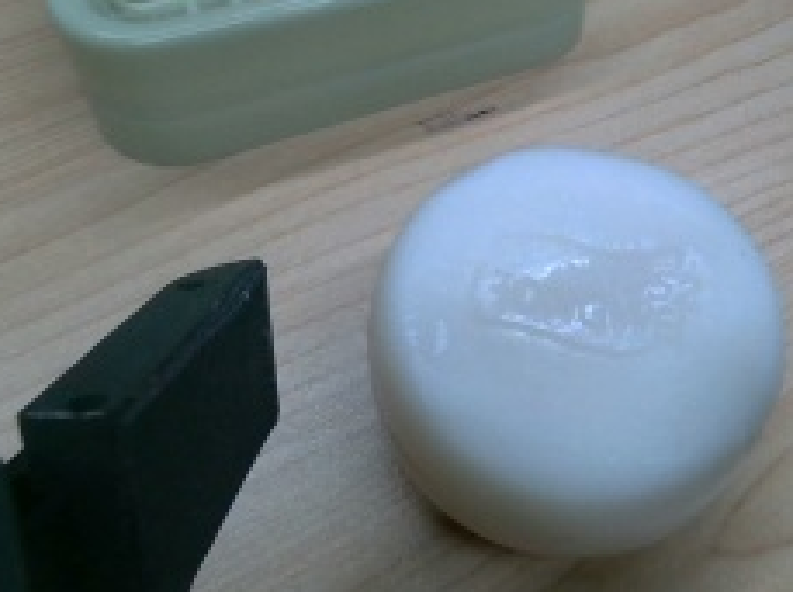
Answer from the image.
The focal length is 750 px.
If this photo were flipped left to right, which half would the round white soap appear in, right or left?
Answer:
left
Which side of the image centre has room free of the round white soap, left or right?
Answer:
left
